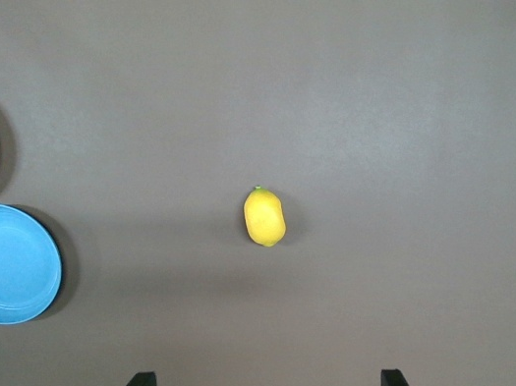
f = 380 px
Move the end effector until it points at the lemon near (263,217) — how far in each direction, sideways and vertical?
Left 1.2 inches; up 1.7 inches
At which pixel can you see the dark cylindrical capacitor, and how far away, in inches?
Not found
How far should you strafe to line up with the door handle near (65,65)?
Not in the image
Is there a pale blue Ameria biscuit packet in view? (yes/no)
No
